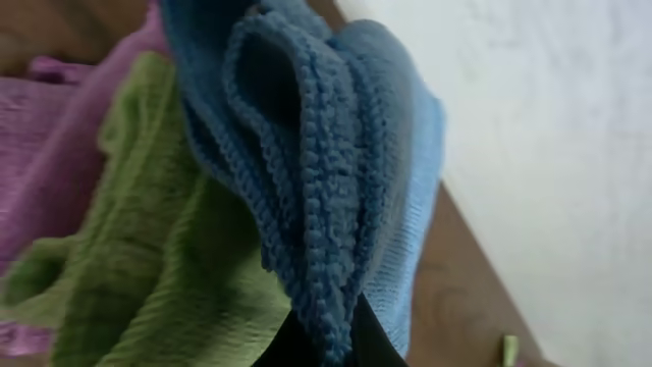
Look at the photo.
1. How far away does the point at [472, 47] sit from the point where this was shot? Answer in a sentence.
The estimated depth of the point at [472, 47] from the camera is 23.9 centimetres.
2. The point at [538, 349] is it farther from camera than the point at [581, 121]? Answer yes or no.
Yes
3. Out of the point at [42, 335] and the point at [593, 164], which is closer in? Answer in a sentence.
Between the point at [42, 335] and the point at [593, 164], the lens is nearest to the point at [42, 335].
4. how far between the point at [581, 121] and the point at [138, 125]
Answer in a sentence.
A string stretched from the point at [581, 121] to the point at [138, 125] would measure 31.4 centimetres.
5. What is the distance between the camera and the point at [567, 307]? Answer in a sentence.
The estimated depth of the point at [567, 307] from the camera is 63.3 centimetres.
